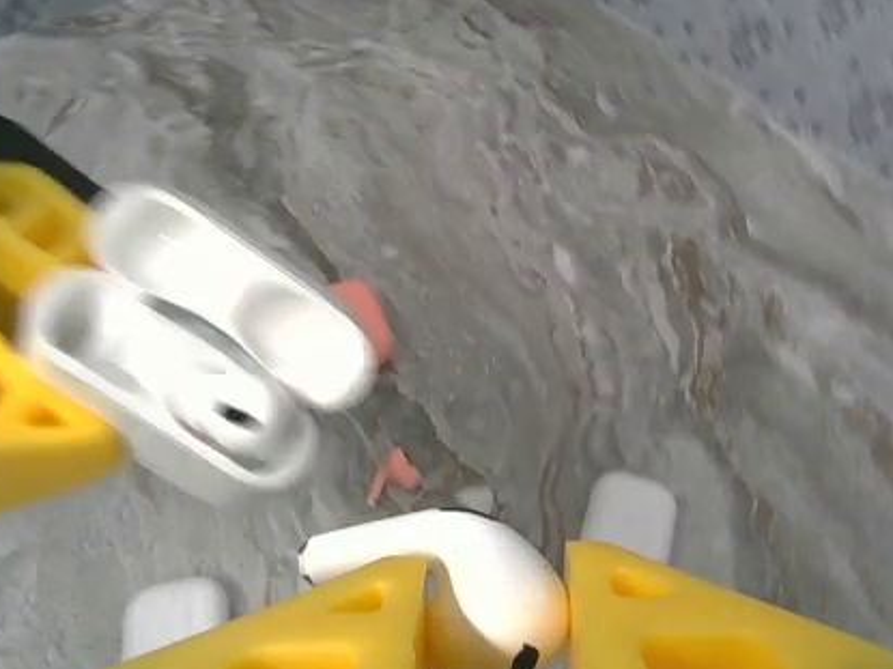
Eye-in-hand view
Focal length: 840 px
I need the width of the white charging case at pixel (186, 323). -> Roughly 5.7 centimeters.
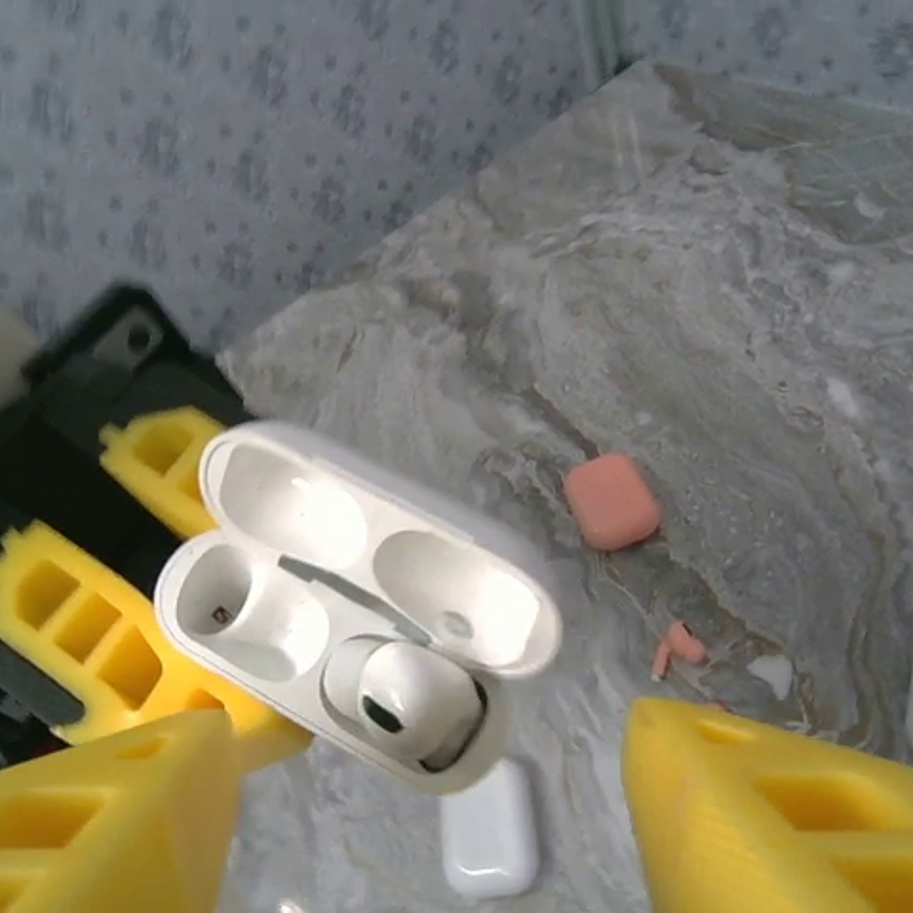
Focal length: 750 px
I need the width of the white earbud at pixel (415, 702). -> Roughly 1.6 centimeters.
